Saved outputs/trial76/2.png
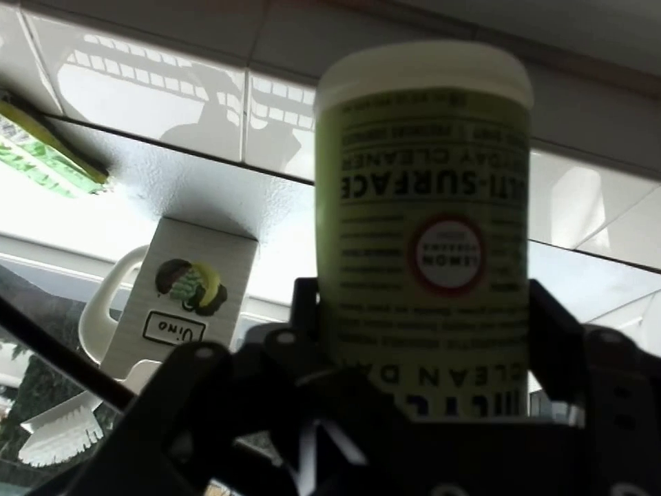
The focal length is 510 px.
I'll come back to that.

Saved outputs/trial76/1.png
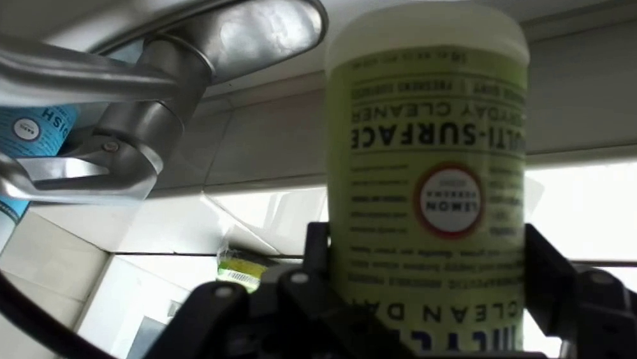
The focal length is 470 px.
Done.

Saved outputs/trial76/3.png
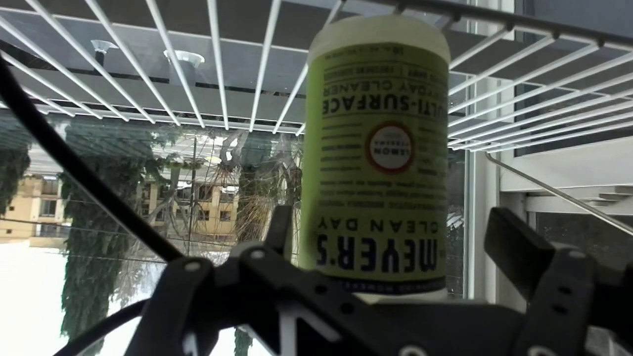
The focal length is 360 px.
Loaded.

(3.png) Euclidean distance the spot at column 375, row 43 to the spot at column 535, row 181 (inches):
14
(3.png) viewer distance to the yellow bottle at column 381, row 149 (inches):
6
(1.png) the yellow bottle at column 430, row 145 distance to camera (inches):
5
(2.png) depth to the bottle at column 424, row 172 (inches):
5
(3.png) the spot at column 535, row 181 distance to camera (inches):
16
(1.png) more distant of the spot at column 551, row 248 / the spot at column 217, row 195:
spot at column 217, row 195
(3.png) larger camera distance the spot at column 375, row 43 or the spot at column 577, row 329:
spot at column 375, row 43
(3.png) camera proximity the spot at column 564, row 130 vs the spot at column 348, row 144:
spot at column 348, row 144
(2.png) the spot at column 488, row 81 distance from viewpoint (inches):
5
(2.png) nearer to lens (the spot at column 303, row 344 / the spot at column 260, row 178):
spot at column 303, row 344
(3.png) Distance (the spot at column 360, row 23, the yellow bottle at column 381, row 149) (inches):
2
